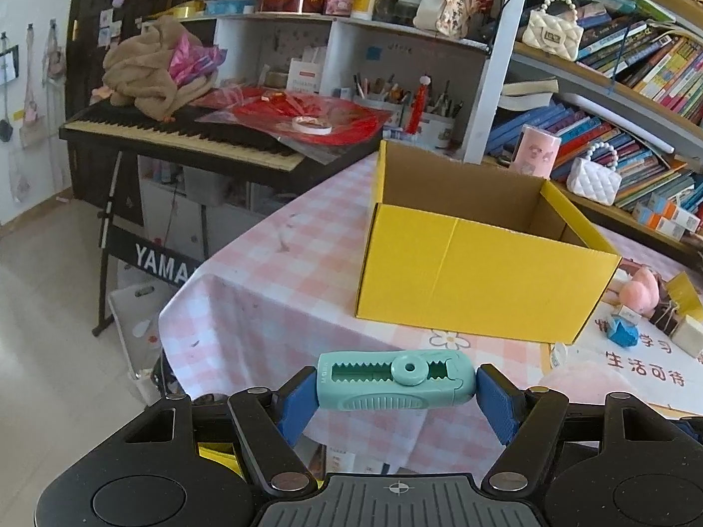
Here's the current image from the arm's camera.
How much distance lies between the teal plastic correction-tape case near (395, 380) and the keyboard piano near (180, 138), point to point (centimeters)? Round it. 77
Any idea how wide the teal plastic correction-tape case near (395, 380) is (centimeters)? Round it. 2
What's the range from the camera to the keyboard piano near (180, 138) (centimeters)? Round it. 65
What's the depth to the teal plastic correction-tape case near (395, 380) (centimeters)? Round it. 13
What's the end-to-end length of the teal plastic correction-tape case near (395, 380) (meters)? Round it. 0.06
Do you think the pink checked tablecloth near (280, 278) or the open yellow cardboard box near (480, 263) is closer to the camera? open yellow cardboard box
